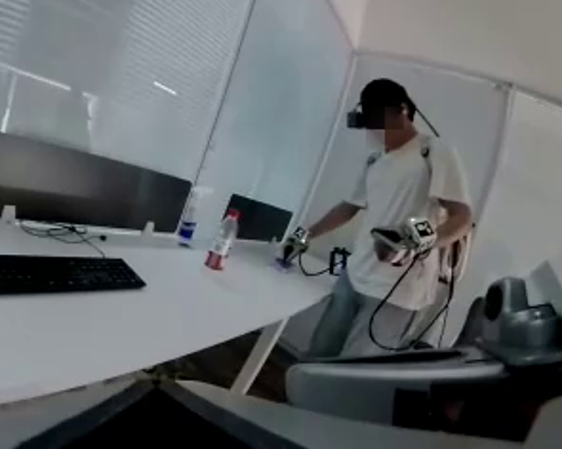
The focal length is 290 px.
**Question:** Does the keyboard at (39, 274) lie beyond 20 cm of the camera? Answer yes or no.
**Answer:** Yes

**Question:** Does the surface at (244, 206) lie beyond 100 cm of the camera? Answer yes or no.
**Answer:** Yes

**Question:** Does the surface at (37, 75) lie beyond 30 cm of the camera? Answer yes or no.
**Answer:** Yes

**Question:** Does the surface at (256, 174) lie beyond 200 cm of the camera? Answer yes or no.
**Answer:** No

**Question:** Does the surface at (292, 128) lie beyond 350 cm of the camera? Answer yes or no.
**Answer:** No

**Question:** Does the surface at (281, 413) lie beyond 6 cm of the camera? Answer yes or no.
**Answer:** Yes

